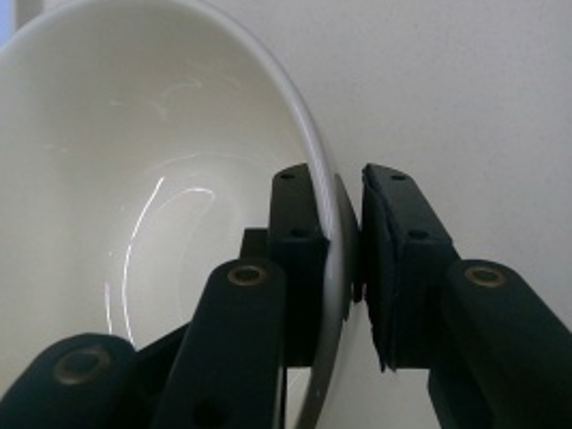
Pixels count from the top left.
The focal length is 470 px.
Q1. how far is it the bowl seen at 86,237 to point 142,211
(Unit: m) Digits only.
A1. 0.019

Q2. What distance separates point 136,168 from the camera in m? Digits only.
A2. 0.143

Q3. Would you say point 485,142 sits under 0.1 metres away from the camera? (Y/N)
A3. N

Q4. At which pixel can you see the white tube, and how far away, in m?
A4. White tube not visible

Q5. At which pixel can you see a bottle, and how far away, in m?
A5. Not in this picture

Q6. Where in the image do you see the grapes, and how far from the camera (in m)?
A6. Grapes not visible

